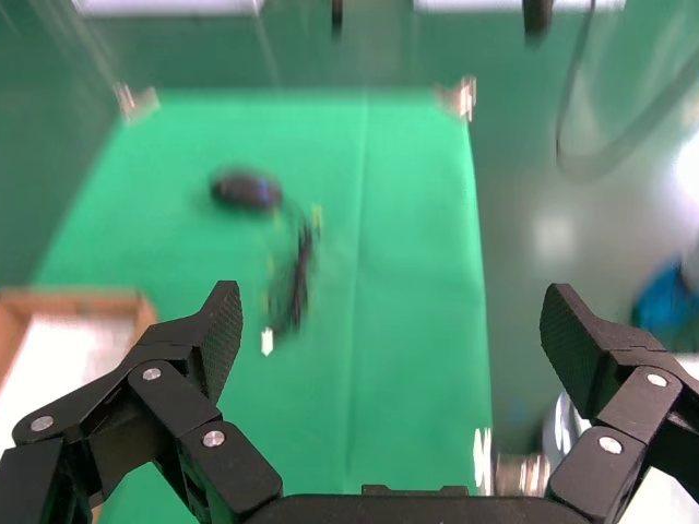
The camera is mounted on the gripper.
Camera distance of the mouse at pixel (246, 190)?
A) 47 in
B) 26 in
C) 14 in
B)

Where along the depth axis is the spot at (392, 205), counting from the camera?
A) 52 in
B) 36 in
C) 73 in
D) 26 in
D)

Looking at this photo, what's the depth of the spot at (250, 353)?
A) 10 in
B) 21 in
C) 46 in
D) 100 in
B)

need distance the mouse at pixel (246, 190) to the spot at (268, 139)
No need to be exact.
5 in.

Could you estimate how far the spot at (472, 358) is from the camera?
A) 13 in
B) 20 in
B)

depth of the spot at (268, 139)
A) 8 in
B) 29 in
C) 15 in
B)

